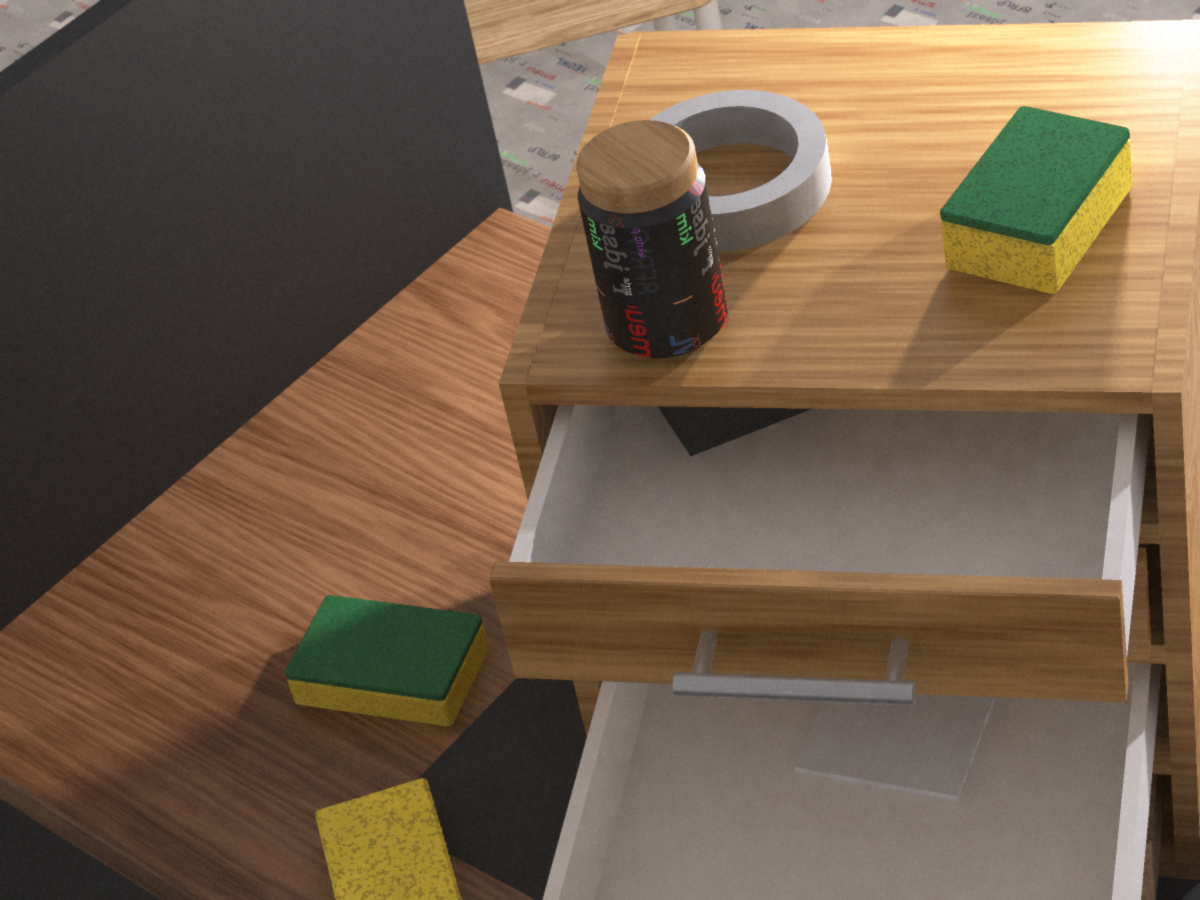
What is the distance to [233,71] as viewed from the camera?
184.0 cm

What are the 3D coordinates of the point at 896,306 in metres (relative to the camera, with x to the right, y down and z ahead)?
(0.143, -0.069, 1.395)

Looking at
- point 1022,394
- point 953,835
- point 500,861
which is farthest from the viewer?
point 500,861

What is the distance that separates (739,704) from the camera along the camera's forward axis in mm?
1560

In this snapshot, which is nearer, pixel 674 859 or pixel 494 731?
pixel 674 859

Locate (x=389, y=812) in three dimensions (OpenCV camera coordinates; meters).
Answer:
(-0.120, 0.206, 1.641)

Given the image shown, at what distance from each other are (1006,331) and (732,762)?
30.1cm

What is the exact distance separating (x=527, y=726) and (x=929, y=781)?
0.306 meters

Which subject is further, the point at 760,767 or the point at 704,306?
the point at 760,767

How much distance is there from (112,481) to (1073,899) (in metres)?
0.743

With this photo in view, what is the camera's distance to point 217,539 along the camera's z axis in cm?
188.1

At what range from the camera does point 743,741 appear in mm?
1540

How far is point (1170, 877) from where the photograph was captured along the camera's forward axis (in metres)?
1.553

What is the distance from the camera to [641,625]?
1325mm

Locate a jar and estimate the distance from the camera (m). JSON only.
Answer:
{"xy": [651, 239], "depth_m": 1.339}

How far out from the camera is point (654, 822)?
1.509m

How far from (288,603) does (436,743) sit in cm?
16.8

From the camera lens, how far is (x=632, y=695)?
5.069ft
